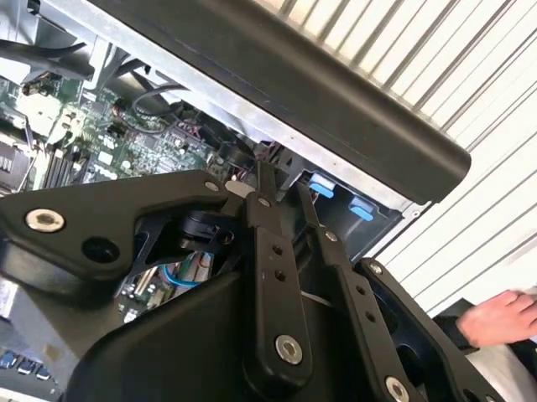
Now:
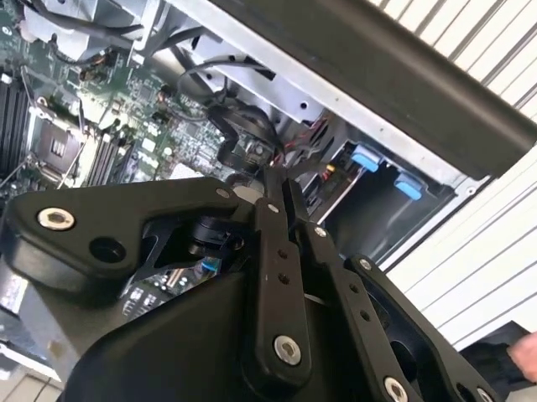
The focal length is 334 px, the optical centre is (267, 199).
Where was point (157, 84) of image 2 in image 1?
[110, 97]
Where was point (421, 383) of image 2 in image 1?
on the gripper
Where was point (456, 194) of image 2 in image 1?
[403, 217]
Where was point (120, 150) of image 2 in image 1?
[75, 165]
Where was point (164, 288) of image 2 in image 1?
[131, 296]
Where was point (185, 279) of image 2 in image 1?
[152, 286]
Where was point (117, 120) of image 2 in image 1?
[68, 132]
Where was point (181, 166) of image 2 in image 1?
hidden
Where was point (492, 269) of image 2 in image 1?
[441, 258]
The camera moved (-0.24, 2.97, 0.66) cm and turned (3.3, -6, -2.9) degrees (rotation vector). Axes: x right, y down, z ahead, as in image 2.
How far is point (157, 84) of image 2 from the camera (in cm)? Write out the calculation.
Same point in image 1: (110, 97)
Lens distortion: small
Without the rotation = (110, 97) rotated by (-3.3, 6, 2.9) degrees = (157, 115)
Parallax in y = 115 − 84 = 31 px
Pixels from centre = 115 − 199 = -84 px
Depth = (focal length × move down − pixels from centre × move ahead) ÷ parallax = (334 × 2.97 − (-84) × 0.66) ÷ 31 = (991.98 − (-55.44)) ÷ 31 = 1047.42 ÷ 31 = 33.8 cm
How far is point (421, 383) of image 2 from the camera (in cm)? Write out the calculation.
Same point in image 1: it moves with the camera, so can't triangulate
Depth by eye ≈ 8.8 cm
